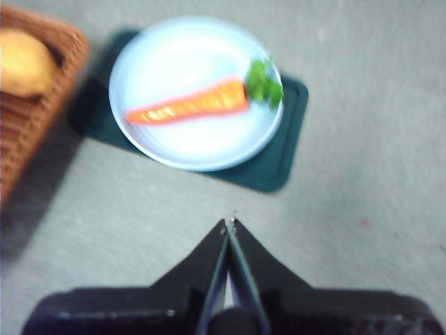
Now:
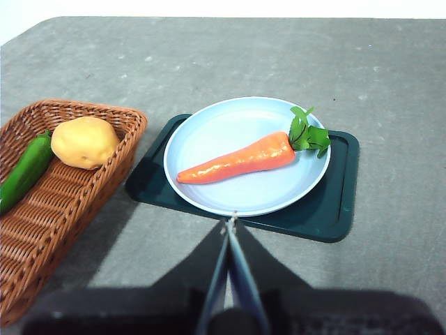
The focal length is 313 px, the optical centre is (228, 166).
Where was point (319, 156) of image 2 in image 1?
[270, 108]
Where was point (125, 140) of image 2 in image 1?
[63, 70]
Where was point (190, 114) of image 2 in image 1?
[137, 31]
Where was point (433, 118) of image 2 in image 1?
[379, 73]
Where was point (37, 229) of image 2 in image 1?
out of view
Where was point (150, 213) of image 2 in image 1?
[97, 151]
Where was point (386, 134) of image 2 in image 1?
[335, 85]
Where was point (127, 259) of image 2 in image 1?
[76, 199]
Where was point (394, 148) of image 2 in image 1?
[338, 102]
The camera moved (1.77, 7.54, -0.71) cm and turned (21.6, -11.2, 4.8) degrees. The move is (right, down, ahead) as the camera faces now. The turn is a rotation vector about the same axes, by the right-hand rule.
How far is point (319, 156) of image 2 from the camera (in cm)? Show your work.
Match in image 1: (270, 108)
Lens distortion: small
Corrected for the turn = (270, 108) rotated by (-21.6, 11.2, -4.8) degrees = (335, 222)
Disparity in y = 222 - 156 = 66 px
Pixels from centre = 222 - 166 = 56 px
Depth = (focal length · move down - pixels from centre · move ahead) / disparity = (313 · 7.54 - 56 · (-0.71)) / 66 = (2360.02 - (-39.76)) / 66 = 2399.78 / 66 = 36.4 cm
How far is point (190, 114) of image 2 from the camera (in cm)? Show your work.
Match in image 1: (137, 31)
Lens distortion: small
Corrected for the turn = (137, 31) rotated by (-21.6, 11.2, -4.8) degrees = (200, 164)
Disparity in y = 164 - 114 = 50 px
Pixels from centre = 164 - 166 = -2 px
Depth = (focal length · move down - pixels from centre · move ahead) / disparity = (313 · 7.54 - (-2) · (-0.71)) / 50 = (2360.02 - 1.42) / 50 = 2358.6 / 50 = 47.2 cm
